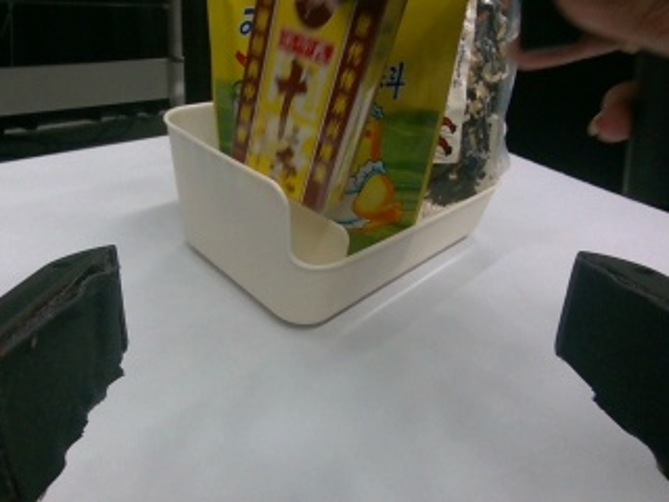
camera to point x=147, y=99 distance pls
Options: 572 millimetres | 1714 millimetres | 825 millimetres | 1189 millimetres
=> 1714 millimetres
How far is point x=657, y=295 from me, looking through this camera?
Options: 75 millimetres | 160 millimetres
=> 75 millimetres
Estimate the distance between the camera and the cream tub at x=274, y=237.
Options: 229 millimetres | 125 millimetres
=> 229 millimetres
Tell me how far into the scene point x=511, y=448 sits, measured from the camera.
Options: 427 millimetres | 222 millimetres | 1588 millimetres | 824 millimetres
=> 222 millimetres
